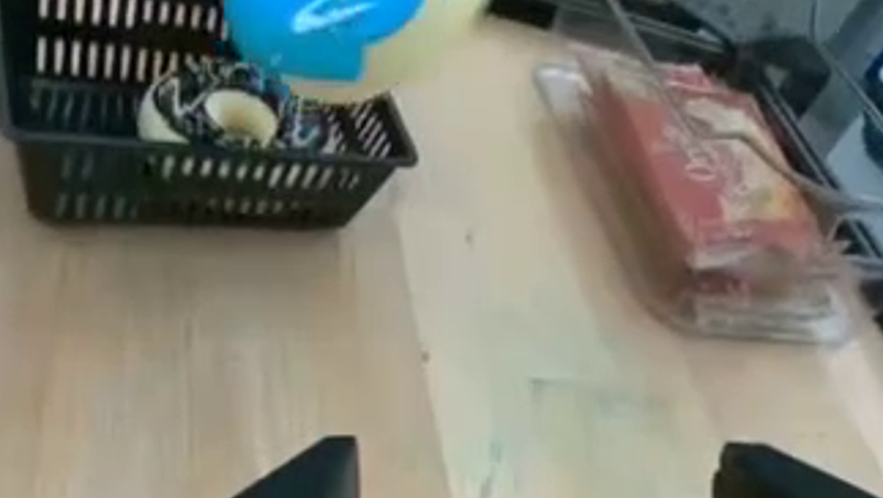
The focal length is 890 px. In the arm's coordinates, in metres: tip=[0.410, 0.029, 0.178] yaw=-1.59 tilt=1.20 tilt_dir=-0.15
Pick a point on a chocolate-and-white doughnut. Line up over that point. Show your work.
Chocolate-and-white doughnut: pixel (203, 105)
Where the gripper would land: below the image
Offset right in the image ≈ -0.075 m
Offset up in the image ≈ 0.258 m
Image right, in the arm's axes = (cos(yaw), sin(yaw)) = (cos(-1.59), sin(-1.59)) = (-0.019, -1.000)
Image up, in the arm's axes = (-sin(yaw), cos(yaw)) = (1.000, -0.019)
Move = offset right * image right + offset up * image up = -0.075 * (-0.019, -1.000) + 0.258 * (1.000, -0.019) = (0.259, 0.070) m
Target = tip + move = (0.410, 0.029) + (0.259, 0.070) = (0.669, 0.099) m
Length of the move = sqrt(0.259^2 + 0.070^2) = 0.268 m
Lined up before moving (within 0.02 m)? 0.268 >= 0.02, so no
